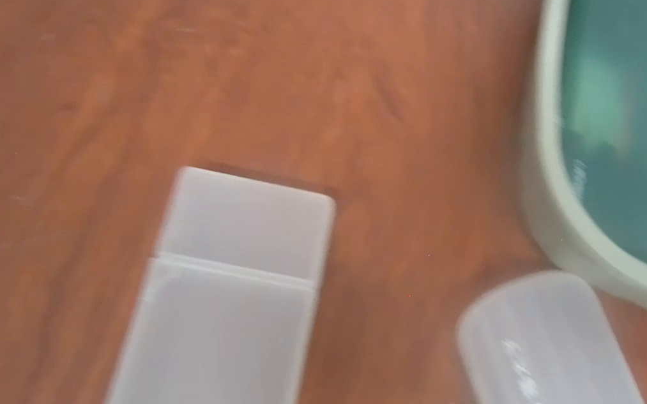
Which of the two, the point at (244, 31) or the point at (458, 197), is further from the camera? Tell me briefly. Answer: I'd go with the point at (244, 31).
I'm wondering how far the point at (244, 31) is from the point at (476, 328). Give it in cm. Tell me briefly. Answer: It's about 20.8 cm.
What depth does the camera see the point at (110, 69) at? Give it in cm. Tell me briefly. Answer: Maybe 26.5 cm.
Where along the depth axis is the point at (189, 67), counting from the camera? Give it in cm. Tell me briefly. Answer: Approximately 26.6 cm.
